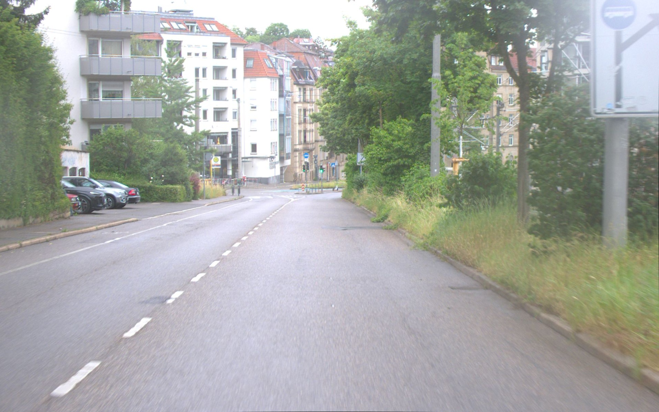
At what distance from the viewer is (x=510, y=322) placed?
497 inches

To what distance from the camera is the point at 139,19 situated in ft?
254

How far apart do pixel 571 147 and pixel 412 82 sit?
2525 cm

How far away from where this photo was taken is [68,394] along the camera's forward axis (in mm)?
8140

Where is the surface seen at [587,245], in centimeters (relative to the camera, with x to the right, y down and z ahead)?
(301, 51, 1363)

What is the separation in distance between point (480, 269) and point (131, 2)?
211ft

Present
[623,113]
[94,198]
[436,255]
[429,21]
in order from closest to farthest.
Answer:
[623,113]
[429,21]
[436,255]
[94,198]

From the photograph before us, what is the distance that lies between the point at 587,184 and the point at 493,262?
14.8ft

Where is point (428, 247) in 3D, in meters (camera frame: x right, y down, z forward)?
(2.24, 1.00, 25.89)

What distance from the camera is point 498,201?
79.3 ft

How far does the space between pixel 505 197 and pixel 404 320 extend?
38.1 ft

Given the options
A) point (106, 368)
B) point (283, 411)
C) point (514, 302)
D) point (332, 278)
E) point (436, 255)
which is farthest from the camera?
point (436, 255)

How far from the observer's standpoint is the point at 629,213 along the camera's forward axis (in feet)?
44.9

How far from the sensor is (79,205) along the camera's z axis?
4095 cm

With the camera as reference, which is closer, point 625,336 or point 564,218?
point 625,336

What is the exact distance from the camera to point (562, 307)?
12.9m

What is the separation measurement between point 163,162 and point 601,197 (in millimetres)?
61132

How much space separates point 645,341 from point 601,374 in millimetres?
437

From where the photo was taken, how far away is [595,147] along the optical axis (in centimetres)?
1423

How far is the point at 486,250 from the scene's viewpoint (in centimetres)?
1929

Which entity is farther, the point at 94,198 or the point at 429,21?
the point at 94,198

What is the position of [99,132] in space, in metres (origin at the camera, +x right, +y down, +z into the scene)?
(-15.03, -4.58, 77.68)
